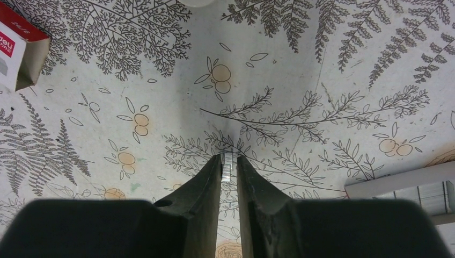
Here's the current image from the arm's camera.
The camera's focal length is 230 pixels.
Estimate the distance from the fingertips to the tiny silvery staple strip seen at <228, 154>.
0.2 inches
